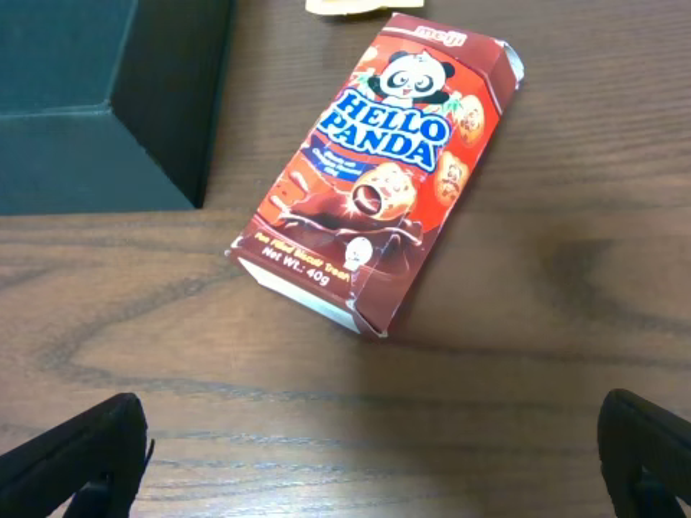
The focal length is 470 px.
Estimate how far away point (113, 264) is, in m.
0.230
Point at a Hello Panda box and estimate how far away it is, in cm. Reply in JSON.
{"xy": [334, 242], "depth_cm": 17.8}
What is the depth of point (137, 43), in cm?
18.5
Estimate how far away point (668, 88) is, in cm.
24.4
